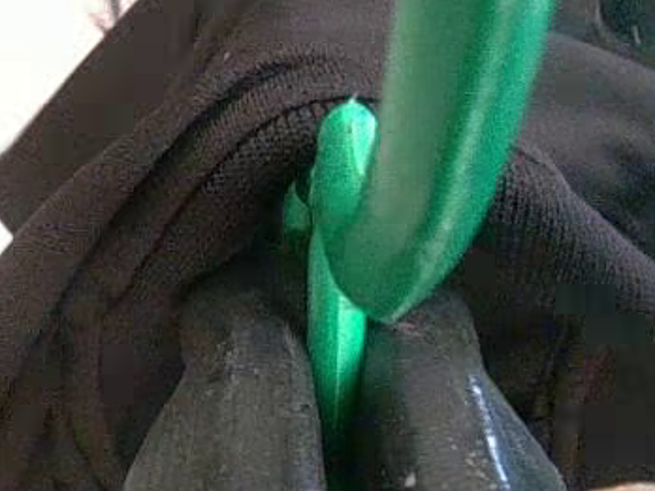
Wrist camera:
Find the distance between the spot at pixel (213, 202) and the camera.
(A) 0.17 m
(B) 0.09 m
(B) 0.09 m
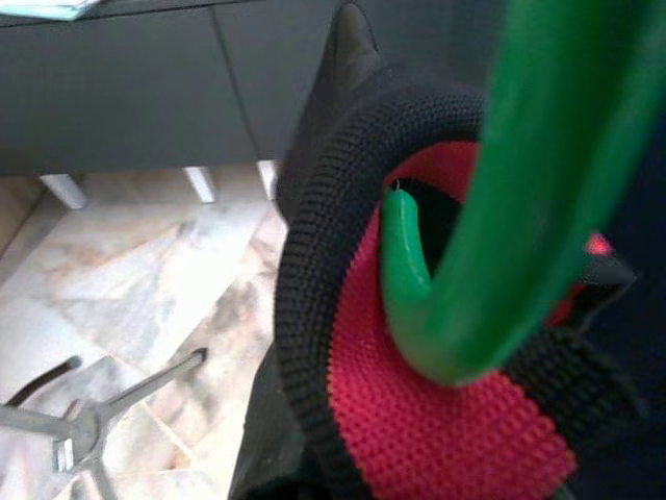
Find the distance between the spot at pixel (559, 373) and the camera.
(A) 0.06 m
(B) 0.04 m
(A) 0.06 m
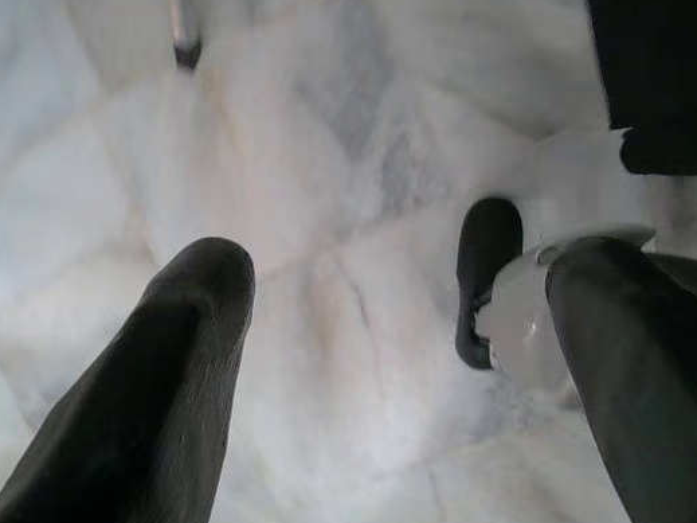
Find the distance between the spot at pixel (427, 222) and the camera.
(A) 0.60 m
(B) 0.34 m
(A) 0.60 m
